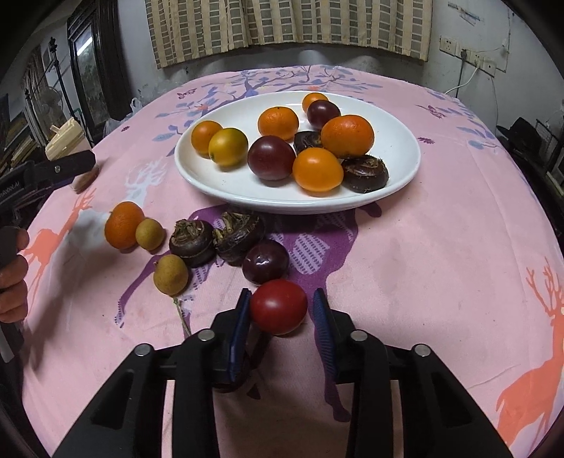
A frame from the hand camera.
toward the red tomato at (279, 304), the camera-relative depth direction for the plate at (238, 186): closer
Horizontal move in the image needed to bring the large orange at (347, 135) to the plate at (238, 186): left.
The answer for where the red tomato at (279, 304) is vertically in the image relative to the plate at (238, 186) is down.
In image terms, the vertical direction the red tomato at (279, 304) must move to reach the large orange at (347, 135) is up.
